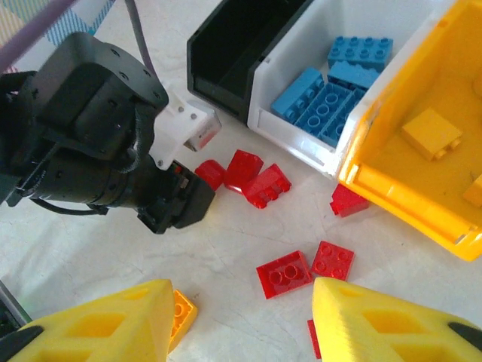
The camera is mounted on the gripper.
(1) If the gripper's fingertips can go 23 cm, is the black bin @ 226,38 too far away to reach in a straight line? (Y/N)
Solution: Y
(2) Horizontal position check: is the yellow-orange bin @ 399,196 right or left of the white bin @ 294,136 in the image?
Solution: right
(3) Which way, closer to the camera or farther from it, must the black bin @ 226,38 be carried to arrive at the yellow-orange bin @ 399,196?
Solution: closer
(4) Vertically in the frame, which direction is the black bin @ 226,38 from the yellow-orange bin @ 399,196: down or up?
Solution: up
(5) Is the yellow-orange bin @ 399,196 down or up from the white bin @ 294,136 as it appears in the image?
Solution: down
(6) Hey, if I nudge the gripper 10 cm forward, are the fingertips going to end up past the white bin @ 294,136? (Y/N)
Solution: N
